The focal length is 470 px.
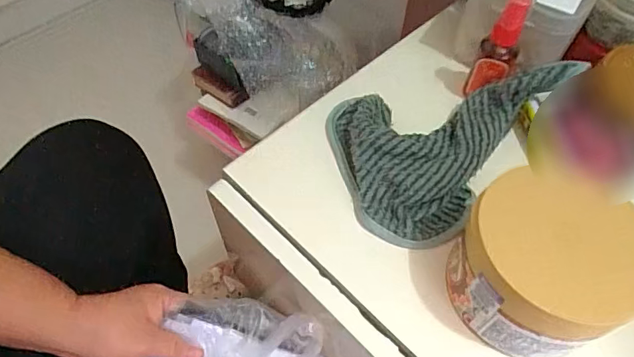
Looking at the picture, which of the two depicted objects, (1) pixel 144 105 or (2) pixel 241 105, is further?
(1) pixel 144 105

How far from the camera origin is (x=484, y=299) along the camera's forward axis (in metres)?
0.273

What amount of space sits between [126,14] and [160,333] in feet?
3.265

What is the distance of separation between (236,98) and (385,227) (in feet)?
1.383

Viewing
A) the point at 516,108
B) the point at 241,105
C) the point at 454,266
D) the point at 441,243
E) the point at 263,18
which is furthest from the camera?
the point at 241,105

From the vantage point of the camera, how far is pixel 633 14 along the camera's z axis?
1.151 feet

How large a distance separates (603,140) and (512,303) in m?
0.164

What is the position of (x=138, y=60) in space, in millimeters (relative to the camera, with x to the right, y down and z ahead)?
(-437, -290, 1120)

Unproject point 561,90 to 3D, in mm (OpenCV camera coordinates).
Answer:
(183, -67, 355)

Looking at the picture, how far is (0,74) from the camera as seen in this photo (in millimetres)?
1028

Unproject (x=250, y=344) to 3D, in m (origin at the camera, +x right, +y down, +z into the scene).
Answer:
(-0.055, 0.137, 0.390)

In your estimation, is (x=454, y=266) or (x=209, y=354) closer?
(x=454, y=266)

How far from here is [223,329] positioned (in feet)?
1.272

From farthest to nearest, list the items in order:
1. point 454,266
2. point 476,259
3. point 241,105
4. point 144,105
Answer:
1. point 144,105
2. point 241,105
3. point 454,266
4. point 476,259

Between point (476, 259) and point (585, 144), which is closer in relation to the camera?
point (476, 259)

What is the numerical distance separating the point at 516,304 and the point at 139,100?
104.3cm

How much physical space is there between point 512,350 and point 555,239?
2.94 inches

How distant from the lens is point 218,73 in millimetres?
727

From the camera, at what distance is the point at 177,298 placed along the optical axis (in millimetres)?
397

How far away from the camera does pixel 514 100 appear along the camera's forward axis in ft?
1.215

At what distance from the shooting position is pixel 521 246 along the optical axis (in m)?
0.259

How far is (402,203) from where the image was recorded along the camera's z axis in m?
0.339
